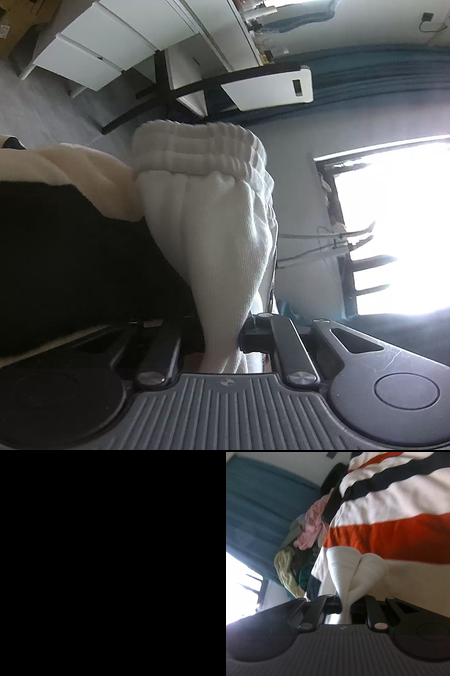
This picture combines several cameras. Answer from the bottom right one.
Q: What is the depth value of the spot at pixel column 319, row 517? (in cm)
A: 105.5cm
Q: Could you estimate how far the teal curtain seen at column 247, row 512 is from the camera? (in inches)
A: 48.6in
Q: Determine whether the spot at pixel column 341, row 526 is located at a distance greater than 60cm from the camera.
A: No
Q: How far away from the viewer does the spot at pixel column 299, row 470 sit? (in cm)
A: 132.4cm
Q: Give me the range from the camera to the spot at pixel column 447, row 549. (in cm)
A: 12.0cm
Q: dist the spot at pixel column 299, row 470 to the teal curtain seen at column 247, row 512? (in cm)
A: 87.2cm
